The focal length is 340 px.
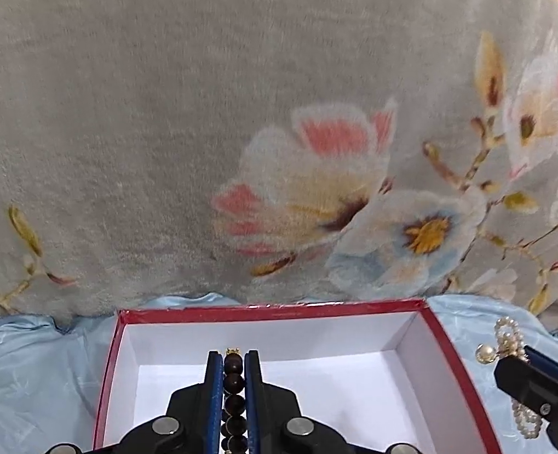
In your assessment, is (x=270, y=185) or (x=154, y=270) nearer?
(x=270, y=185)

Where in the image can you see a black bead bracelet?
(234, 410)

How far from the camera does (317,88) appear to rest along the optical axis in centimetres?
26.8

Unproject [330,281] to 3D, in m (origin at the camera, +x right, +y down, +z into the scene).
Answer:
(0.068, 0.069, 0.435)

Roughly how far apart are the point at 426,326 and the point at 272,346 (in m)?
0.17

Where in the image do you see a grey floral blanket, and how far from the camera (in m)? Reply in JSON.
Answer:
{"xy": [233, 108], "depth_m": 0.269}

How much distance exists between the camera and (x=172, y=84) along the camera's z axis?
24.9 cm

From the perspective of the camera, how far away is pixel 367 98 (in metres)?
0.28

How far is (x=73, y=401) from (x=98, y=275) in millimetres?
150

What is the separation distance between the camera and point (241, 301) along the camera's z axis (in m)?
0.42

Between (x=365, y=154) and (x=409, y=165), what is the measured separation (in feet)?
0.19

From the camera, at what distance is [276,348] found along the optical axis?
1.137 feet

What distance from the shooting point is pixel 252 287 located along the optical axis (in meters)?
0.41

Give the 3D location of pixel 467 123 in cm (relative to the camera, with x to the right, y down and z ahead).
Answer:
(20.3, -11.5, 31.0)

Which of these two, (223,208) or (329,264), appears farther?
(329,264)

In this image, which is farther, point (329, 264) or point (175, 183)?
point (329, 264)

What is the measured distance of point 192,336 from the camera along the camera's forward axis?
1.030 ft

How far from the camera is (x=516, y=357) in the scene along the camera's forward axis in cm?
13.1

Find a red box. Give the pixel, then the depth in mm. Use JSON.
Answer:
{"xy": [487, 432], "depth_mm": 219}

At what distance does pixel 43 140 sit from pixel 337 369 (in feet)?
1.29
